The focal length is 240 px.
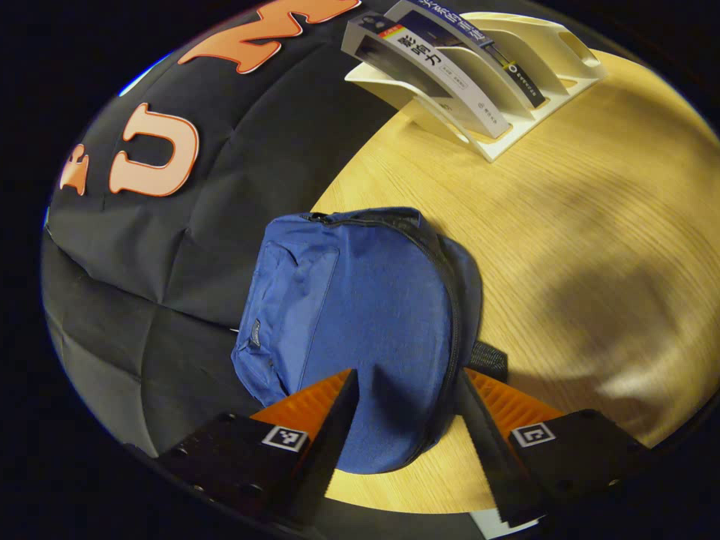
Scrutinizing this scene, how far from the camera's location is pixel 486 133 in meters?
0.228

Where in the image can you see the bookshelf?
[556, 67]

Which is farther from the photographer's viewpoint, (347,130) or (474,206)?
(347,130)

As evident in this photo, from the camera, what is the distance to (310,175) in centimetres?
61.8

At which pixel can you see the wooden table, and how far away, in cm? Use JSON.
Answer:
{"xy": [593, 247], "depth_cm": 12.2}

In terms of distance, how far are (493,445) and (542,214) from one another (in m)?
0.213

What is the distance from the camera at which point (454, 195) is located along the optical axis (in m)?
0.270

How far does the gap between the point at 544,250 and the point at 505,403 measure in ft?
0.499

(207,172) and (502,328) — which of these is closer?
(502,328)

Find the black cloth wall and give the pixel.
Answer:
(166,247)

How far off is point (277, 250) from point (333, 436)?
33.1cm

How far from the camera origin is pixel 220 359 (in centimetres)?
59.9

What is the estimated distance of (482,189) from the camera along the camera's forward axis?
0.235 m

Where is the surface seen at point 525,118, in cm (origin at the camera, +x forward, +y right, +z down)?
(18.8, 19.5, -22.3)

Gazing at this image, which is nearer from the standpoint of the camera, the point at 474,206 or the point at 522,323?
the point at 522,323

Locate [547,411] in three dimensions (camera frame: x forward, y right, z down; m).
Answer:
(0.062, 0.078, 0.071)

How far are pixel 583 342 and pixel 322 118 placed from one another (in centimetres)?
67.6

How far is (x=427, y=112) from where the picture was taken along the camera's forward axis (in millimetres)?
224

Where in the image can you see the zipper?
[454, 300]

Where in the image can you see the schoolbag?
[361,322]

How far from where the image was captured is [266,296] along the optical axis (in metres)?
0.352

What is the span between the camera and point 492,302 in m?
0.187
